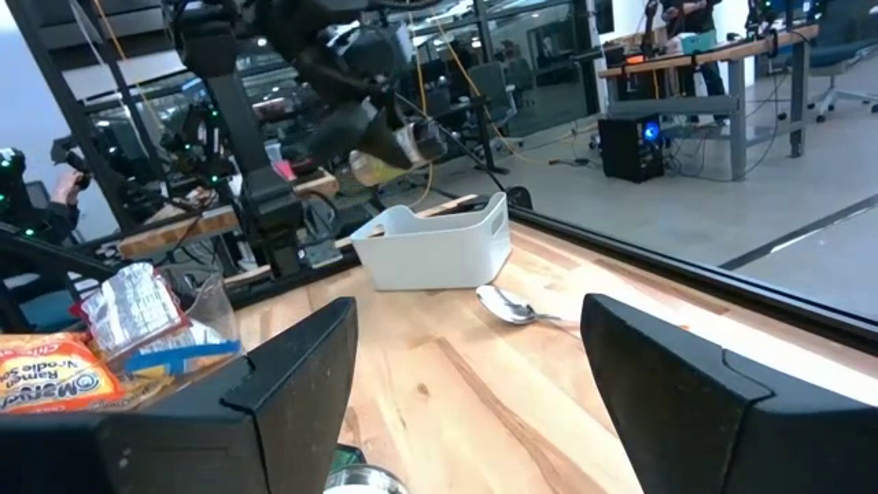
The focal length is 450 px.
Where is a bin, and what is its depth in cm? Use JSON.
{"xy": [432, 247], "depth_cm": 55.7}
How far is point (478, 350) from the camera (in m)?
0.428
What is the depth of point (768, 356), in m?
0.329
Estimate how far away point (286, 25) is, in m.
0.407
